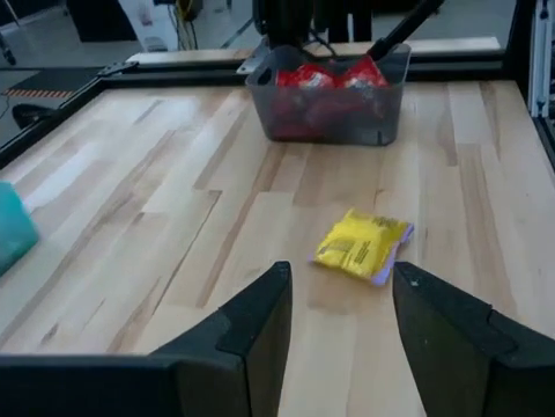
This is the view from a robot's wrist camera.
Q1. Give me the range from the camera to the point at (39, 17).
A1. 5.393 meters

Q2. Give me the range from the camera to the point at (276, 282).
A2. 0.090 meters

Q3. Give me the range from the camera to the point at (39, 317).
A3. 0.353 meters

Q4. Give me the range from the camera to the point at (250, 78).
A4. 0.477 meters

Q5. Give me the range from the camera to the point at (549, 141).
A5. 0.410 meters

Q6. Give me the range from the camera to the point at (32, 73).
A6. 3.680 meters

